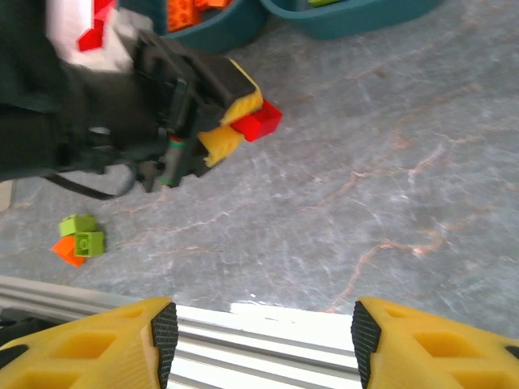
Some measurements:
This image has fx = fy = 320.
The green lego near x=89, y=243 lies to the gripper's left.
From the end effector fingertips to the orange lego near x=63, y=247 it is 43.0 cm.
The remaining forward travel before the fingers are even with the green lego near x=89, y=243 is 27.3 cm.
